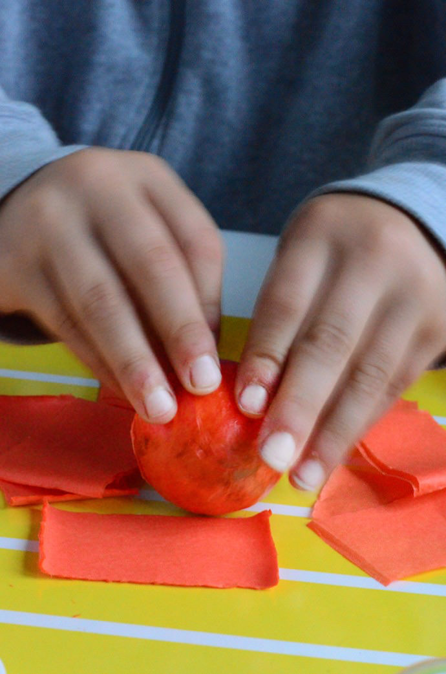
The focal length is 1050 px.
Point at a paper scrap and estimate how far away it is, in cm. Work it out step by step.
Pixel: (158, 550)
Edge pixels: (39, 540), (275, 556)
Apparent span = √((275 − 39)² + (556 − 540)²) = 237 px
Actual span ≈ 6.2 cm
Distance from the camera = focal length × actual span / apparent span = 1050 × 6.2 / 237 = 27.5 cm
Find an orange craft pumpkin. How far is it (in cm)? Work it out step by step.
Pixel: (204, 452)
Edge pixels: (136, 416), (259, 498)
Apparent span = √((259 − 136)² + (498 − 416)²) = 148 px
Actual span ≈ 3.8 cm
Distance from the camera = focal length × actual span / apparent span = 1050 × 3.8 / 148 = 27.0 cm
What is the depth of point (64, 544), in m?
0.27
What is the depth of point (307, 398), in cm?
26.1
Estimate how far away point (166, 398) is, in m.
0.26
